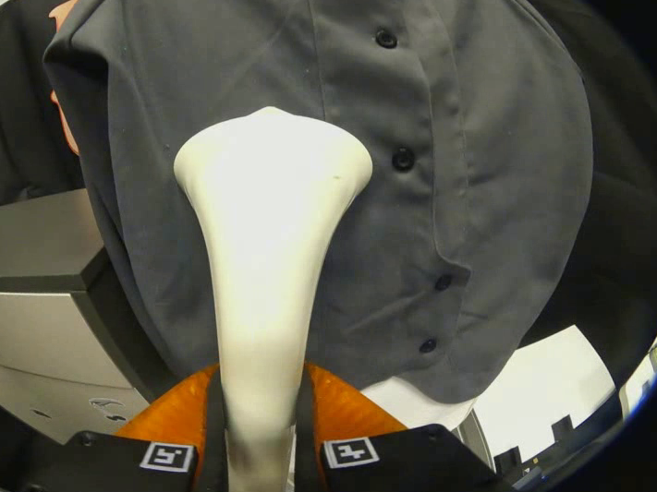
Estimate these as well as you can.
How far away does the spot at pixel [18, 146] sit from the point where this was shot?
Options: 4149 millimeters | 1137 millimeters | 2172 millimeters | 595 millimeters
595 millimeters
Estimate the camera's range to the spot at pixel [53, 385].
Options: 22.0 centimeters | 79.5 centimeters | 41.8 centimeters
22.0 centimeters
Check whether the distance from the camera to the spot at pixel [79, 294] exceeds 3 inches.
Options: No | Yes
Yes
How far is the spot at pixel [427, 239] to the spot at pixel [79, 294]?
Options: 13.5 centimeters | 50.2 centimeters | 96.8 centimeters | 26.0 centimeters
26.0 centimeters
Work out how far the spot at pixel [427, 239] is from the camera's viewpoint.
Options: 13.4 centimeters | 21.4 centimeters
21.4 centimeters
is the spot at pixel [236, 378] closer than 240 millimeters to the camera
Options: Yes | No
Yes
